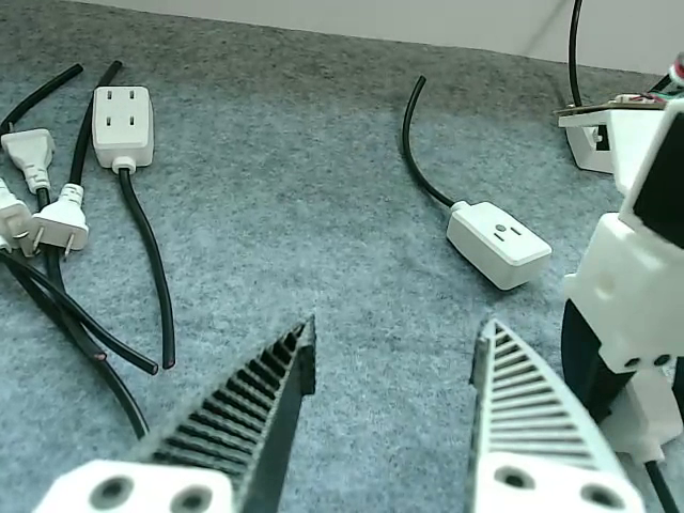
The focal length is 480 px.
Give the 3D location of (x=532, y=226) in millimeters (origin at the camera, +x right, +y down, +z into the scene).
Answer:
(114, -19, 289)

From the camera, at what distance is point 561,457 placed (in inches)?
3.25

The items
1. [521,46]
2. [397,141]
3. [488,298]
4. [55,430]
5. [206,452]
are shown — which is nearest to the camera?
[206,452]

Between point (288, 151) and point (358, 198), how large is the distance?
0.057m

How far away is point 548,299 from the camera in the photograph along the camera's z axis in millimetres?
252

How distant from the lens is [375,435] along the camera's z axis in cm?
19.4

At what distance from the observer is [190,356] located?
204 millimetres

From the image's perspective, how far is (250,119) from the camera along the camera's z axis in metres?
0.317

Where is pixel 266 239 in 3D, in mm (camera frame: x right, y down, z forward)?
(-39, -10, 252)

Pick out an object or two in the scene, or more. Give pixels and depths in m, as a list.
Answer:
- white double outlet socket (120, 126): 0.264 m
- single outlet socket (498, 245): 0.240 m

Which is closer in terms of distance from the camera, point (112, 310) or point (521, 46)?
point (112, 310)

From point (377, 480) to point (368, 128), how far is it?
22.6 cm

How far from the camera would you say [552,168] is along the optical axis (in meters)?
0.330

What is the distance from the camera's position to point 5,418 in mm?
178

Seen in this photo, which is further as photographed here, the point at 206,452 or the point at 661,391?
the point at 661,391

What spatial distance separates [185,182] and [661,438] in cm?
25.4

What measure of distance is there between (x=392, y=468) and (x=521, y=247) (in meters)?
0.123

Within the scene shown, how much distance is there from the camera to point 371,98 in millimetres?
354
